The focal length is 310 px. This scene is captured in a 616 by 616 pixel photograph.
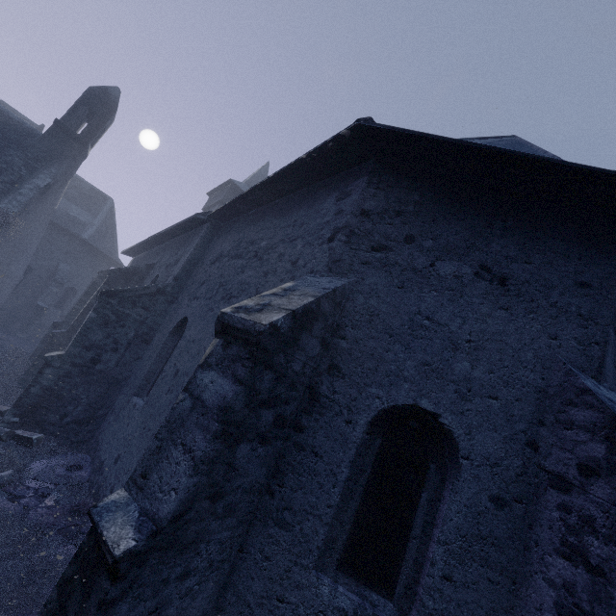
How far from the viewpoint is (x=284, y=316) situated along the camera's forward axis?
295cm

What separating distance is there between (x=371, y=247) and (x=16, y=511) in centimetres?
634

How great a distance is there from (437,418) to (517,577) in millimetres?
1470

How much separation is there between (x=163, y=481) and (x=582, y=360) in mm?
4385

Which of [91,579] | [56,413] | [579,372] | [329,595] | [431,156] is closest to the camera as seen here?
[91,579]

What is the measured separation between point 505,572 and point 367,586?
4.26ft

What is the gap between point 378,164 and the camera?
473 centimetres

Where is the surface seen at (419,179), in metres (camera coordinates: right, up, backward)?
(1.64, 1.89, -4.53)

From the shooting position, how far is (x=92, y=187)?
24672 mm

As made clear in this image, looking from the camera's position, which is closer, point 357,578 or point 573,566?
point 573,566

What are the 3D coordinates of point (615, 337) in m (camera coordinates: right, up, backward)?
(3.75, -0.36, -3.76)

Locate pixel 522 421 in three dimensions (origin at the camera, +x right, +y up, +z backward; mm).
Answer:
(2276, -1202, -3273)

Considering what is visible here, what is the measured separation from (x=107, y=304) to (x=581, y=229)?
9390 mm

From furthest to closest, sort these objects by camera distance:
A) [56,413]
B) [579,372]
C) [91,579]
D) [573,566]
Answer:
[56,413]
[579,372]
[573,566]
[91,579]

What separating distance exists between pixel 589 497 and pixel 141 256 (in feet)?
60.9

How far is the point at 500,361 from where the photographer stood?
138 inches

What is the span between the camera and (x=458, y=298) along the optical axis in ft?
12.6

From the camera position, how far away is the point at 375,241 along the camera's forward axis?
4.26 meters

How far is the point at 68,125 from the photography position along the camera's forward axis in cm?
1338

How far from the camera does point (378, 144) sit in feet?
14.6

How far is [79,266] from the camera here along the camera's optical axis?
22.1 meters

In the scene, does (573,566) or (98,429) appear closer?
(573,566)

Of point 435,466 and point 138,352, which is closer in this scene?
point 435,466
